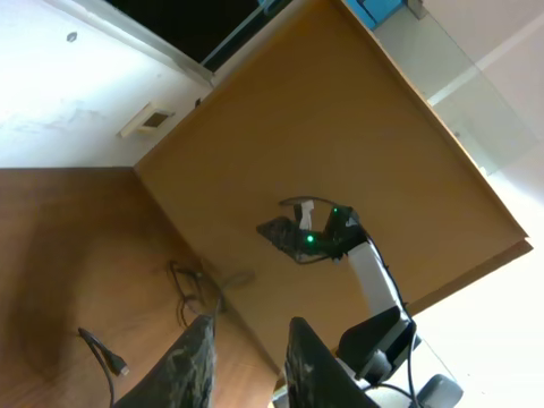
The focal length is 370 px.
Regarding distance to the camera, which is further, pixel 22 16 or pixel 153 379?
pixel 22 16

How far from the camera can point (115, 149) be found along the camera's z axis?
3.235 feet

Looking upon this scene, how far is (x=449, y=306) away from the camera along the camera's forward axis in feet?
7.815

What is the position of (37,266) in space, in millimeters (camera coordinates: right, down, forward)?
(-426, 114, 649)

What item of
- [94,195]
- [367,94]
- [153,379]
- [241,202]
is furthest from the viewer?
[241,202]

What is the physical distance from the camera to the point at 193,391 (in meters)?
0.071

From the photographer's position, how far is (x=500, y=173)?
2.044 m

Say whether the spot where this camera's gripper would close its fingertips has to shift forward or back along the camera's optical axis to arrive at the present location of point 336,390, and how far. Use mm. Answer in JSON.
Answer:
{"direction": "back", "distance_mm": 35}

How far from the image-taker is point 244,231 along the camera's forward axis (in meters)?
1.127

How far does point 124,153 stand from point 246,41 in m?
0.484

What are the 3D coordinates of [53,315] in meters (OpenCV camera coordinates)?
(-0.375, 0.192, 0.614)

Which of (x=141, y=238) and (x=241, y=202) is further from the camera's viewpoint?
(x=241, y=202)

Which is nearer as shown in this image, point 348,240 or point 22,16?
point 22,16

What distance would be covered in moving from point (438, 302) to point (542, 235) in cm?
154.6

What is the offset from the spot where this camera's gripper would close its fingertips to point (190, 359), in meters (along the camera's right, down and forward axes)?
(-0.011, -0.005, -0.027)

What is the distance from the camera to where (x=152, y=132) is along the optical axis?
104.1 centimetres

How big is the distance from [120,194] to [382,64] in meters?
0.797

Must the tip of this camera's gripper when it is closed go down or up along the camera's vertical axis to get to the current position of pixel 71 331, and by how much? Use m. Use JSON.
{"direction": "down", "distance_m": 0.189}

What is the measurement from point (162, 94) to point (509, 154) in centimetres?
184.5

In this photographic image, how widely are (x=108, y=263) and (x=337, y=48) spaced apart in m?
0.803

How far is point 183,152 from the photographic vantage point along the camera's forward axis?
1151mm

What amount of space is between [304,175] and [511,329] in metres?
2.035

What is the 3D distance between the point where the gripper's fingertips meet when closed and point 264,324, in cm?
109.6

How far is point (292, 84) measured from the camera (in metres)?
1.049

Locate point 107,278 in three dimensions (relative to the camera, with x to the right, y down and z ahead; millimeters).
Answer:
(-354, 159, 773)

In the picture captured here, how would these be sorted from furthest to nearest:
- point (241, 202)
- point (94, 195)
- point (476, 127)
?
1. point (476, 127)
2. point (241, 202)
3. point (94, 195)

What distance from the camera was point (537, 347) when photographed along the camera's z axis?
2.270 m
